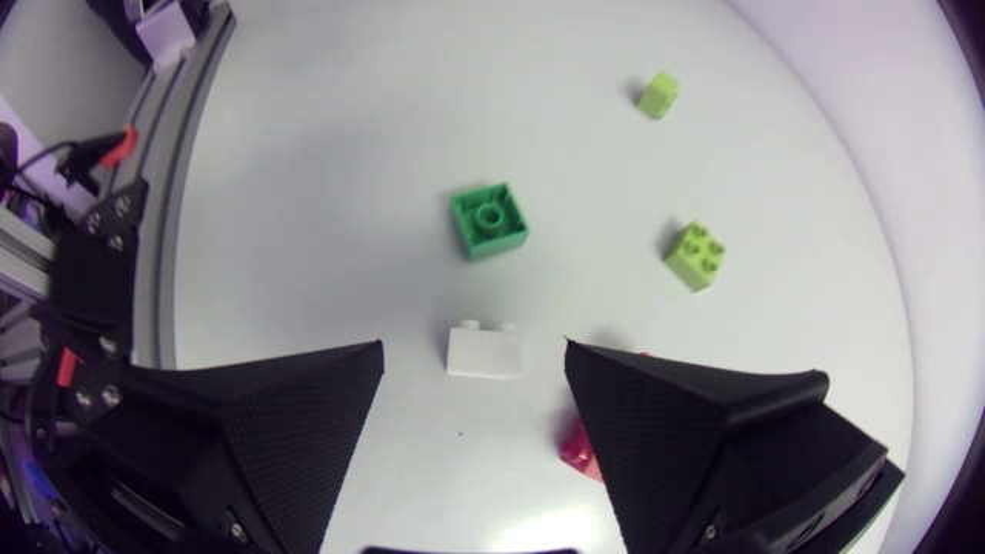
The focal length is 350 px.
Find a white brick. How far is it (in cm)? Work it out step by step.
Position in the image: (485, 347)
Edge pixels: (446, 350), (521, 357)
Size in pixels = √((521 - 446)² + (357 - 350)²) = 75 px
Actual size ≈ 3.1 cm
Depth = focal length × actual size / size in pixels = 350 × 3.1 / 75 = 14.5 cm
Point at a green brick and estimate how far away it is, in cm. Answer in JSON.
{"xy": [491, 219], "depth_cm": 18.3}
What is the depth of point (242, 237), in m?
0.182
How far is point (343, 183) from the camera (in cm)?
20.1
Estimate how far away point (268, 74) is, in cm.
23.7
